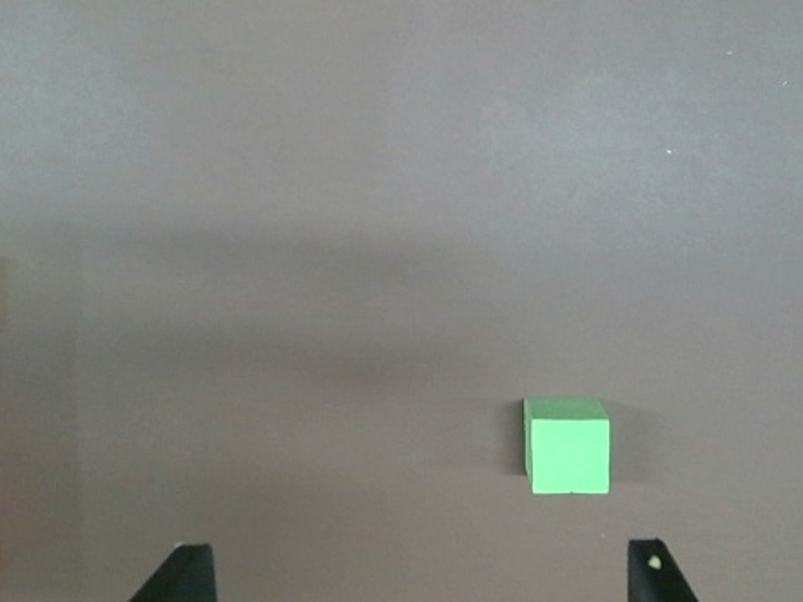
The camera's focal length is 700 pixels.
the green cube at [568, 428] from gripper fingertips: 0.378 m
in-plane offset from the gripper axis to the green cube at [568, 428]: right by 0.088 m, down by 0.083 m
